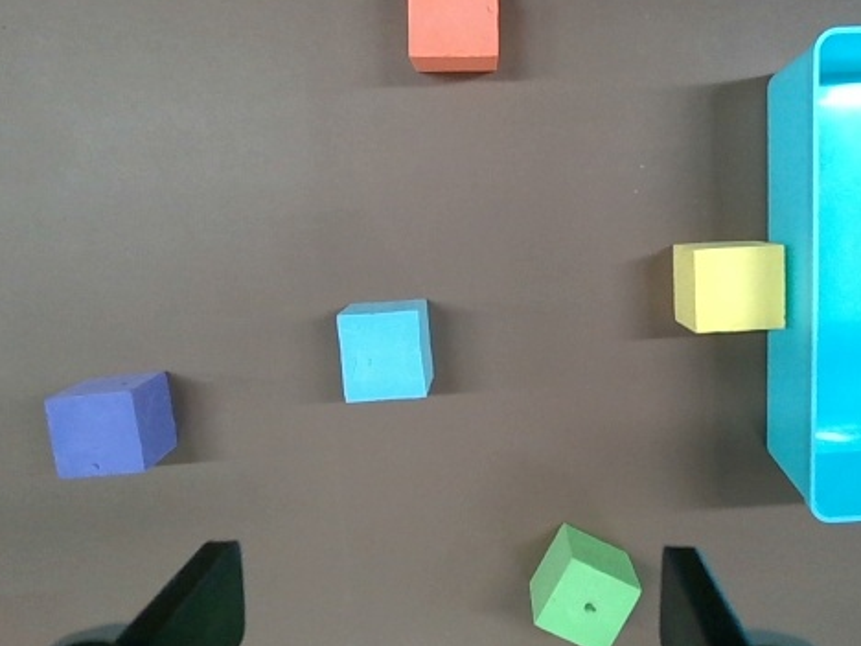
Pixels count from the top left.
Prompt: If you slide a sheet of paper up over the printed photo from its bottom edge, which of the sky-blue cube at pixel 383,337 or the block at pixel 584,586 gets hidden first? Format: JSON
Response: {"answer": "the block"}

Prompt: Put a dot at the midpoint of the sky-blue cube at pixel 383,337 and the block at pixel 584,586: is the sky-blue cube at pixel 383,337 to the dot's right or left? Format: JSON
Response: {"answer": "left"}

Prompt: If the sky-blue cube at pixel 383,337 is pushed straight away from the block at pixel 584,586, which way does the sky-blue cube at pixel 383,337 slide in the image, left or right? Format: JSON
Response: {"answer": "left"}

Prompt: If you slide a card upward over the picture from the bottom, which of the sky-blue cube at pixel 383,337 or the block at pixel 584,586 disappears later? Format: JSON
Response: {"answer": "the sky-blue cube"}

